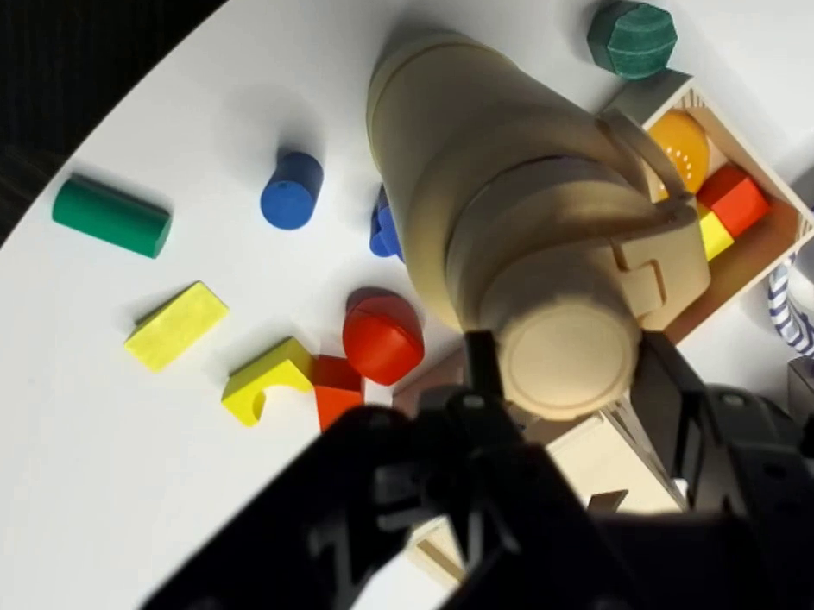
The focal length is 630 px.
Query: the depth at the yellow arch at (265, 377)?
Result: Approximately 45.1 centimetres.
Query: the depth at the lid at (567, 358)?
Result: Approximately 16.1 centimetres.
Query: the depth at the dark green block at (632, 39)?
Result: Approximately 34.8 centimetres.
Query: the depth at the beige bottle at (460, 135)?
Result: Approximately 21.9 centimetres.
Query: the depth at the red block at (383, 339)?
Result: Approximately 41.9 centimetres.
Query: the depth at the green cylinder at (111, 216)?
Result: Approximately 39.0 centimetres.
